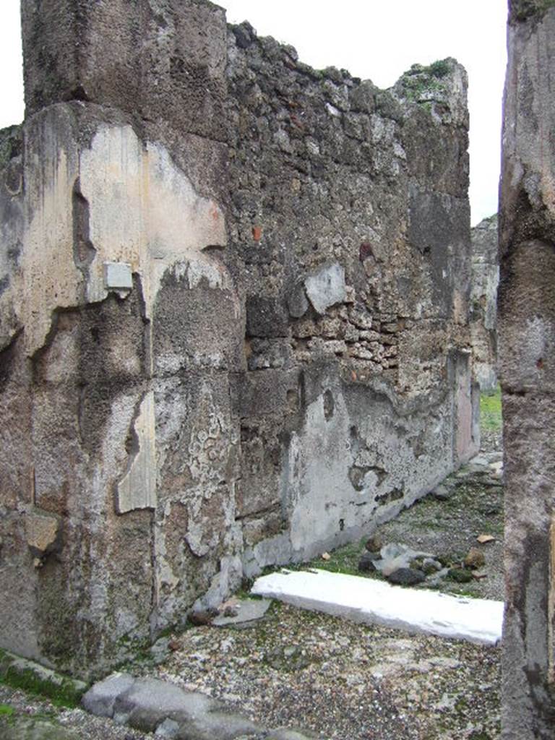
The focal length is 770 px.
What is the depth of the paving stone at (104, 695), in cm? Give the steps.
Endpoints: (119, 673), (92, 714)
Real span ≈ 16.1 cm
Span in the image = sqrt((119 - 92)^2 + (714 - 673)^2) = 49 px
Depth = focal length * real span / span in the image = 770 * 16.1 / 49 = 253.0 cm
